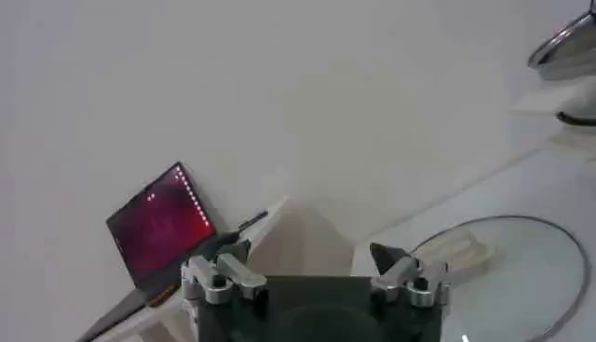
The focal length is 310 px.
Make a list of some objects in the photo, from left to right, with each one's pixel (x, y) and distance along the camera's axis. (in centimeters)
- black laptop: [167, 222]; 93.5 cm
- white plastic object: [466, 256]; 42.8 cm

